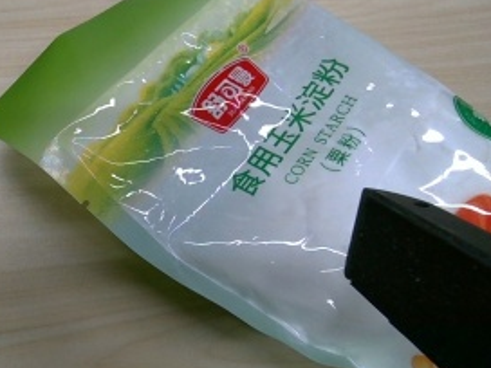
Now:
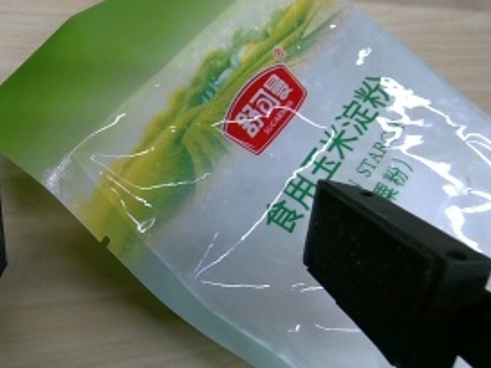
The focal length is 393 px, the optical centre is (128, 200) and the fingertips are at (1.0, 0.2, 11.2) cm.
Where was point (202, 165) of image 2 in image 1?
[170, 144]
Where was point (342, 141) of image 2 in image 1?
[301, 117]
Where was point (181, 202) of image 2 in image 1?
[152, 174]
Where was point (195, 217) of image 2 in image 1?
[166, 185]
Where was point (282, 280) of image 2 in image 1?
[249, 236]
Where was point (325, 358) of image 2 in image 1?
[290, 301]
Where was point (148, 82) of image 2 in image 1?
[121, 80]
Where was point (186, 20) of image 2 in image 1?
[157, 29]
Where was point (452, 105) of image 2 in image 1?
[400, 76]
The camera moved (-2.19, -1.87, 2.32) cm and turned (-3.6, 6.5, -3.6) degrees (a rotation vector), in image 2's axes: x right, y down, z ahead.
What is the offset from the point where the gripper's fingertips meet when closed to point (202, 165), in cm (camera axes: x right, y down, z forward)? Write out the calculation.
In image 1: (170, 144)
Lens distortion: small
Corrected for the turn = (170, 144) rotated by (3.6, -6.5, 3.6) degrees = (130, 120)
Shift in x = 130 - 202 = -72 px
Pixels from centre = 130 - 128 = 2 px
Depth = (focal length × move right - pixels from centre × move ahead) / shift = (393 × (-2.19) - 2 × 2.32) / (-72) = (-860.67 - 4.64) / (-72) = -865.31 / (-72) = 12.0 cm
Right of the camera = (x - centre x) × depth / focal length = (202 - 128) × 12.0 / 393 = 2.3 cm
Down from the camera = (y - centre y) × depth / focal length = (165 - 200) × 12.0 / 393 = -1.1 cm
Offset = (right, down, depth) - fingertips = (2.3, -1.1, 12.0) - (1.0, 0.2, 11.2) = (1.3, -1.3, 0.8) cm
If I closed now, would that point be between the fingertips? maybe
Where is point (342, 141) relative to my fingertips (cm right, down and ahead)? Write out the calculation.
In image 1: (301, 117)
Lens distortion: small
Corrected for the turn = (301, 117) rotated by (3.6, -6.5, 3.6) degrees = (258, 104)
Shift in x = 258 - 342 = -84 px
Pixels from centre = 258 - 128 = 130 px
Depth = (focal length × move right - pixels from centre × move ahead) / shift = (393 × (-2.19) - 130 × 2.32) / (-84) = (-860.67 - 301.6) / (-84) = -1162.27 / (-84) = 13.8 cm
Right of the camera = (x - centre x) × depth / focal length = (342 - 128) × 13.8 / 393 = 7.5 cm
Down from the camera = (y - centre y) × depth / focal length = (141 - 200) × 13.8 / 393 = -2.1 cm
Offset = (right, down, depth) - fingertips = (7.5, -2.1, 13.8) - (1.0, 0.2, 11.2) = (6.5, -2.3, 2.6) cm
If I closed now, would that point be between the fingertips? no
